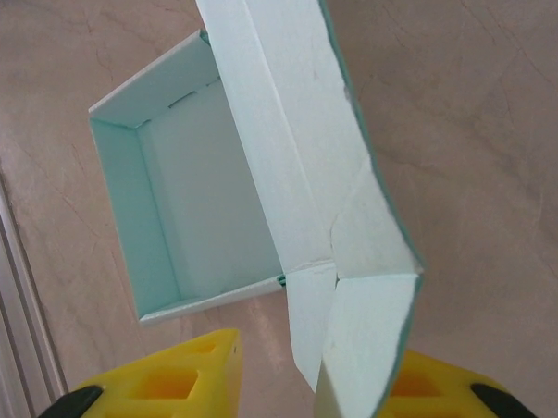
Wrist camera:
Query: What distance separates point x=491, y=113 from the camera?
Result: Close to 0.194 metres.
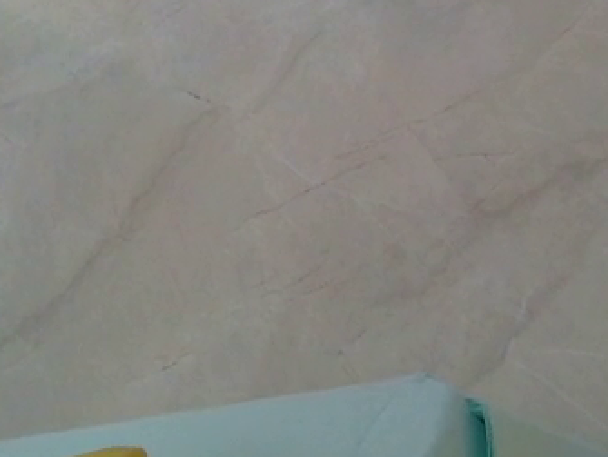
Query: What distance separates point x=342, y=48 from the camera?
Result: Close to 0.263 metres.
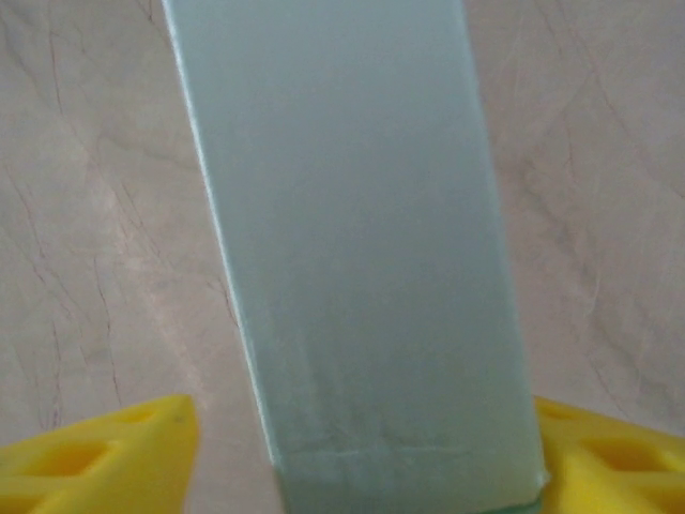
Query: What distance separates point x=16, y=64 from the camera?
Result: Close to 0.163 metres.
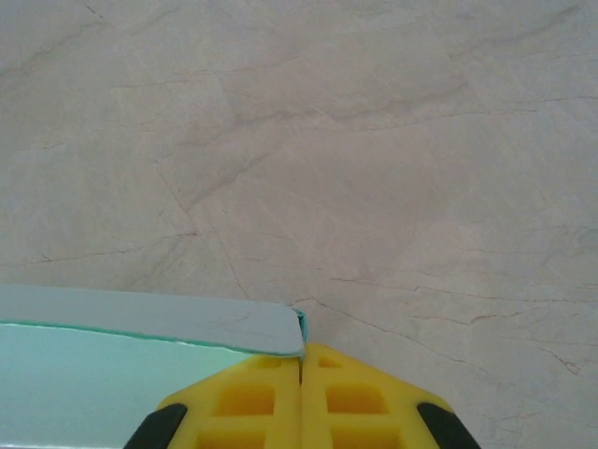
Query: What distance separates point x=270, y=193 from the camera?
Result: Close to 0.233 metres.
